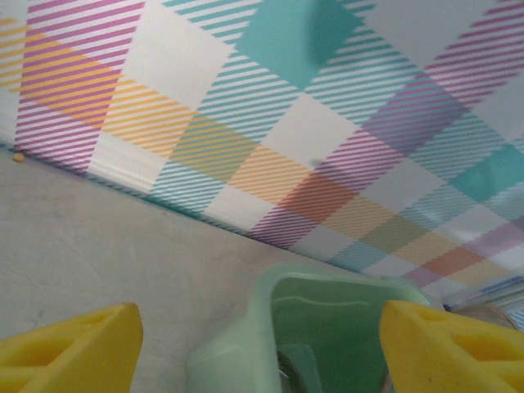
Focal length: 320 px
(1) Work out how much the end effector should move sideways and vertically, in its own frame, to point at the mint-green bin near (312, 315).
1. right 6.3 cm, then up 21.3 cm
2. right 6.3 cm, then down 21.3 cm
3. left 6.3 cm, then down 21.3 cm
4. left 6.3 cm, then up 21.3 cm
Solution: 2
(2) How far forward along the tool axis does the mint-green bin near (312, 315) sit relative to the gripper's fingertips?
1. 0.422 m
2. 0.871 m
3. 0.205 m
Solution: 3
